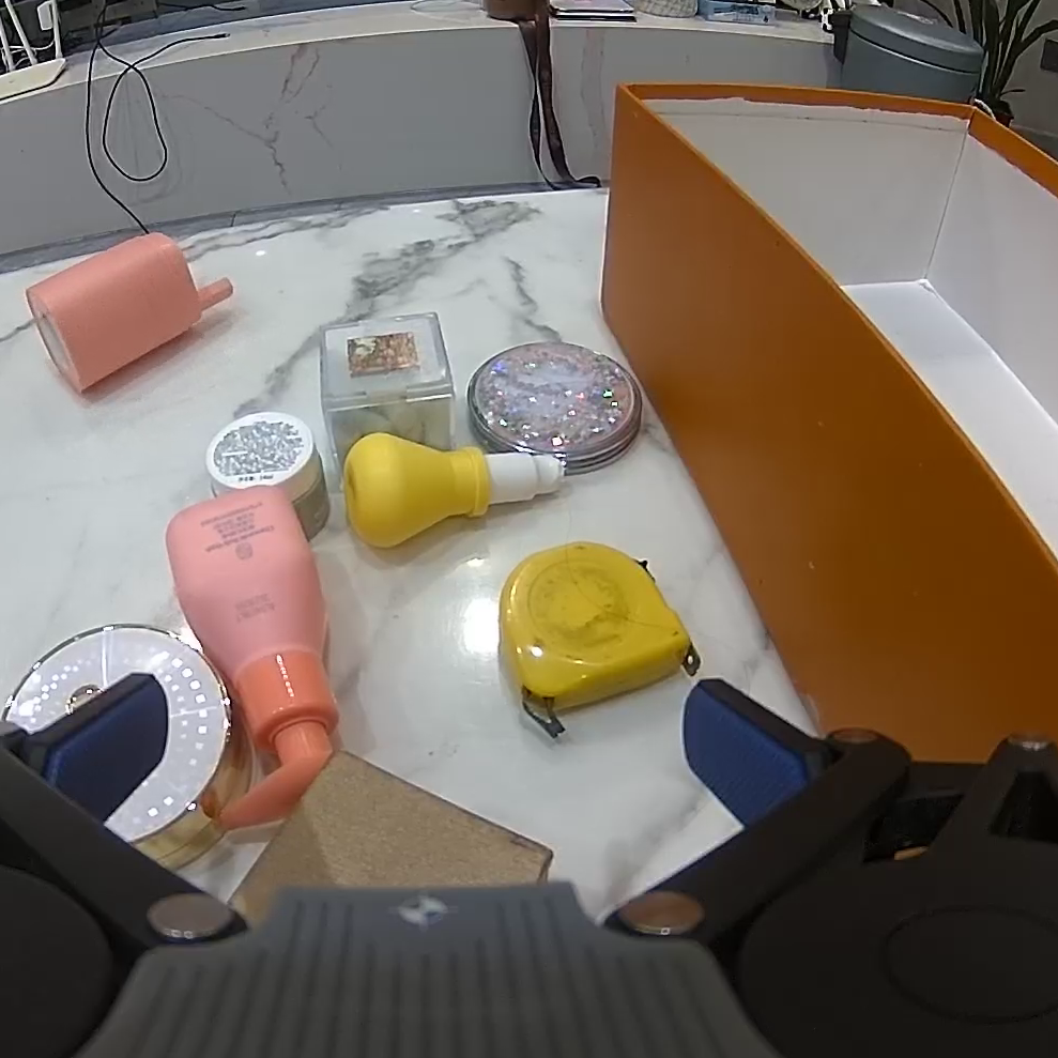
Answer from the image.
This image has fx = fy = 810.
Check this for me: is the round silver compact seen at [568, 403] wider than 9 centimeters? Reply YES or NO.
NO
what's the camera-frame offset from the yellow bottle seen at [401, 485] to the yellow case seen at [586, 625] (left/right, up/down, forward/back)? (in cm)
right 5.7 centimeters, down 4.3 centimeters, back 2.8 centimeters
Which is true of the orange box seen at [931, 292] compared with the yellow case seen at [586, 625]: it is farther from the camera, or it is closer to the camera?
farther
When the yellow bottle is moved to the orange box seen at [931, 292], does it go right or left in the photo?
right
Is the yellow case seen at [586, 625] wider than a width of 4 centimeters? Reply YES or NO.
YES
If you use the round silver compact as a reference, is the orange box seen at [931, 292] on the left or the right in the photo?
right
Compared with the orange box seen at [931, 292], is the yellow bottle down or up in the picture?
down
